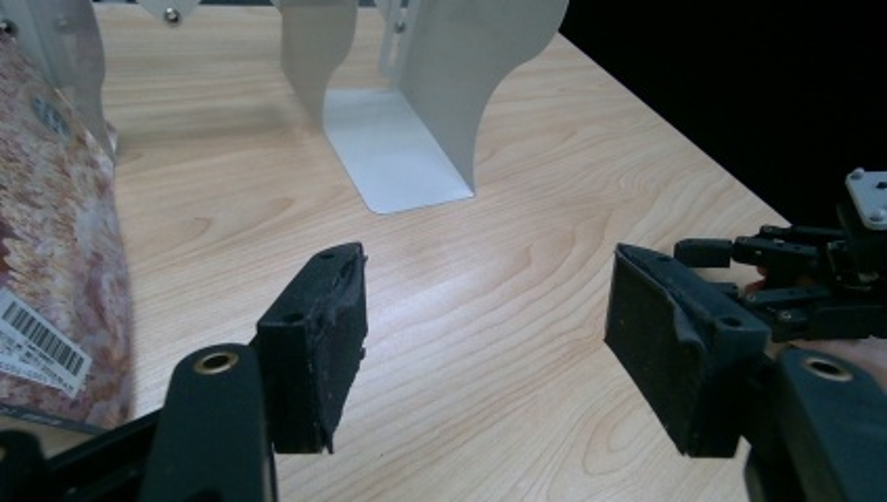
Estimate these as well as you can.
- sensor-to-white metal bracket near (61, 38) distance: 22.7 cm.
